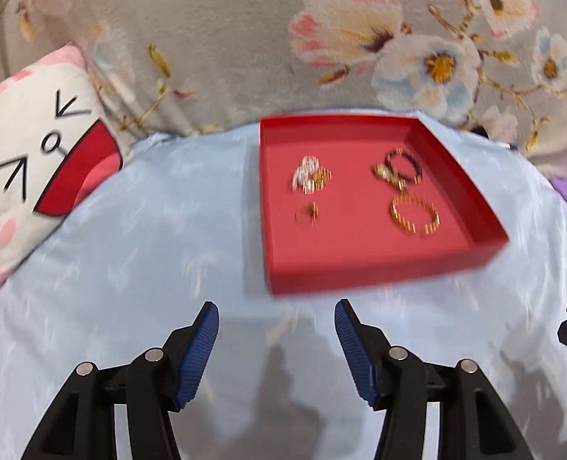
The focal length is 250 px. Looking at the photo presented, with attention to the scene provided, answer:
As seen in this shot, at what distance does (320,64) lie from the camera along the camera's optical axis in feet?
1.142

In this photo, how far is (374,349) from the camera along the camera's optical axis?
0.078 meters

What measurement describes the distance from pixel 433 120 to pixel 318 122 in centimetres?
25.1

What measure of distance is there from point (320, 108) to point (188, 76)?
239 mm

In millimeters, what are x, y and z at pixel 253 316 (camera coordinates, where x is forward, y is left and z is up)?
(195, 24, -70)

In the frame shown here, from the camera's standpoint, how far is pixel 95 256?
0.243m

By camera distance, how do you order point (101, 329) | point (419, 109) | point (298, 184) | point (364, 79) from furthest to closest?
point (419, 109), point (364, 79), point (298, 184), point (101, 329)

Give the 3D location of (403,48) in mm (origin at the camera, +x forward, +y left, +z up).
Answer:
(301, -199, 299)

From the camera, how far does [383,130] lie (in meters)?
0.347

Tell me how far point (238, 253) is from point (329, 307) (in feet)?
0.329

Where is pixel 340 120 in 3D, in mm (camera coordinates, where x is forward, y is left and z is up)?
(333, -82, 157)

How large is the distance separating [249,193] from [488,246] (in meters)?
0.268

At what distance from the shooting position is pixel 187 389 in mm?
67

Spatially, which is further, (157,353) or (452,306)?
(452,306)

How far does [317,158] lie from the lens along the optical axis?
1.102 feet

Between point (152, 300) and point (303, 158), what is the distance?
0.834ft

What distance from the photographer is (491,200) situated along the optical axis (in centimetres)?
28.5

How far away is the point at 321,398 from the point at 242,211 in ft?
0.674

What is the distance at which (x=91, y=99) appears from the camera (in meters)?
0.307

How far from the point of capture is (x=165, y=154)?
1.188 feet

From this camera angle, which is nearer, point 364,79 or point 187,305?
point 187,305

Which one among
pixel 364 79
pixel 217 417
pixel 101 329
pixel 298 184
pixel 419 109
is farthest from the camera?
pixel 419 109

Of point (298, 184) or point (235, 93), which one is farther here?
point (235, 93)
